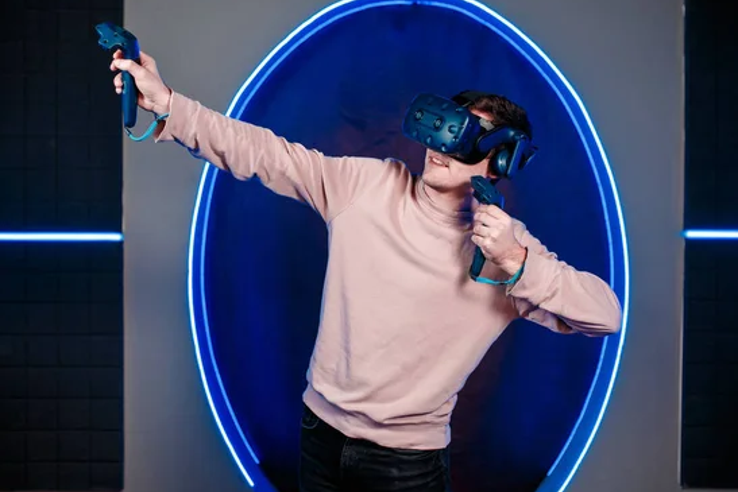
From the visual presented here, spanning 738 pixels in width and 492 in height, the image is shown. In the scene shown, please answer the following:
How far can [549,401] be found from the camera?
7.91 feet

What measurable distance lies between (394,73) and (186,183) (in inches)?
29.6

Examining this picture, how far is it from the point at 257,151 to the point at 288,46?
2.90ft

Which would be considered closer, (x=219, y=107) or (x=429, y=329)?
(x=429, y=329)

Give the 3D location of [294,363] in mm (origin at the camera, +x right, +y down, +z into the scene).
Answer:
(-246, 389, 2442)

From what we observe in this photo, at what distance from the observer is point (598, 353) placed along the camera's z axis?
2.37 meters

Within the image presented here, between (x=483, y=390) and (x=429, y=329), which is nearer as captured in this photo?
(x=429, y=329)

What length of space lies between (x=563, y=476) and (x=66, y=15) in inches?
85.4

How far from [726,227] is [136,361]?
1.97 metres

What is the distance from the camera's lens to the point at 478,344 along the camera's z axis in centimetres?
158

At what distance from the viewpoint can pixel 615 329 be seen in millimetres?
1500

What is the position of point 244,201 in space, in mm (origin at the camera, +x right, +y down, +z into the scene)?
(-404, -145, 2404)

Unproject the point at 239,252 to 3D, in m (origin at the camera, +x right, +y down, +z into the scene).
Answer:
(-0.42, 0.02, 2.40)

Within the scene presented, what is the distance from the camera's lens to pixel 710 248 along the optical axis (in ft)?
7.83

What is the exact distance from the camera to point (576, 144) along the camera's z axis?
7.65 ft

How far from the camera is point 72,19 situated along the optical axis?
2.38 metres

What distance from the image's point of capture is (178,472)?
2402 millimetres

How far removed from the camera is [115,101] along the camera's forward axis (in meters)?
2.39

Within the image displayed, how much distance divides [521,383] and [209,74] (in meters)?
1.43

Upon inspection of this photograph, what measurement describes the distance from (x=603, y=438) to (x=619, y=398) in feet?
0.47
